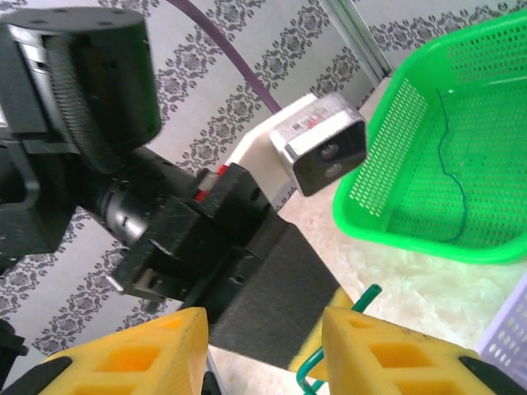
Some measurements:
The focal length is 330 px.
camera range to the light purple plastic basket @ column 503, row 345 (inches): 11.7
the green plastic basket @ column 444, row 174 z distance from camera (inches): 19.5
